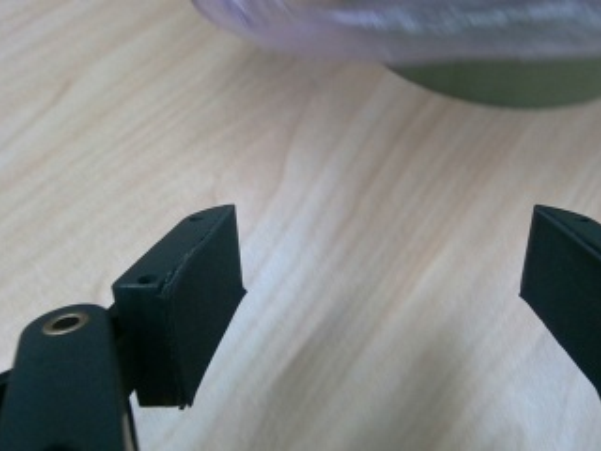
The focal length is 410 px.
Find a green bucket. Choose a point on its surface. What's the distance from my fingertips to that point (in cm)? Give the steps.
Where the fingertips would meet: at (388, 249), depth ≈ 11.2 cm
Green bucket: at (513, 83), depth ≈ 16.7 cm
Forward = object depth - fingertip depth = 16.7 - 11.2 = 5.5 cm
Right of the fingertips ≈ 5.7 cm
Down from the fingertips ≈ -6.5 cm
Total distance = √(forward² + right² + down²) = √(5.5² + 5.7² + (-6.5)²) = 10.2 cm
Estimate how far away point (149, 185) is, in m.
0.157
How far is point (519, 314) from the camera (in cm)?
13.1
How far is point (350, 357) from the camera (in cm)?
12.5
